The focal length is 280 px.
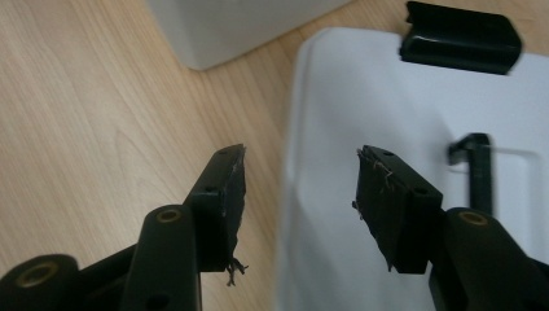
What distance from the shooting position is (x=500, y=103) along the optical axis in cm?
16.2

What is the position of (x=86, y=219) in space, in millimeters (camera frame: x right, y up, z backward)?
(-104, -36, -155)

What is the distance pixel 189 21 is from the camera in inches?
4.46

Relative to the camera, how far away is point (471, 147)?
12.0 centimetres

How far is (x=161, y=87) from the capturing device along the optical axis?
168 mm

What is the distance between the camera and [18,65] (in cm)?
16.0

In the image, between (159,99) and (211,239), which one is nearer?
(211,239)

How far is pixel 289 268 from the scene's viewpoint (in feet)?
0.46

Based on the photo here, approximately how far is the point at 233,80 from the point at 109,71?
0.07 meters

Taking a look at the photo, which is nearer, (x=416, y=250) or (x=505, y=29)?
(x=416, y=250)

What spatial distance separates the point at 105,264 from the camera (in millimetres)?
63

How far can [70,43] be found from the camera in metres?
0.16

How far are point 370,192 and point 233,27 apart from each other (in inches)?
3.95

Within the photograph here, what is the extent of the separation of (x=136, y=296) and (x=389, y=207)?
0.213 ft

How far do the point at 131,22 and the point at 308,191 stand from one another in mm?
146

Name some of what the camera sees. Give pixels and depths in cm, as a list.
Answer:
- black latch (459,35): 15.2 cm

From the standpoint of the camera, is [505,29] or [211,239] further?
[505,29]

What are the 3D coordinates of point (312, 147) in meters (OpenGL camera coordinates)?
(0.020, 0.004, -0.147)
